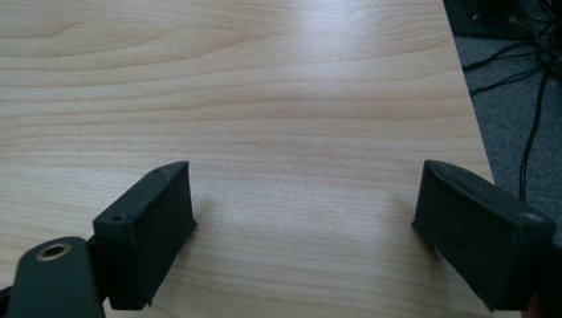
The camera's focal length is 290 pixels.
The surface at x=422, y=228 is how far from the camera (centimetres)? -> ~9.5 cm
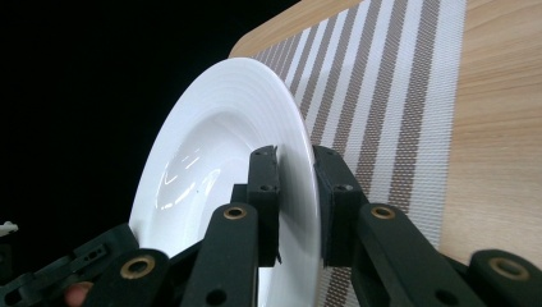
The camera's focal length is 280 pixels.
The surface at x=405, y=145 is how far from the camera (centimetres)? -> ~15.3 cm
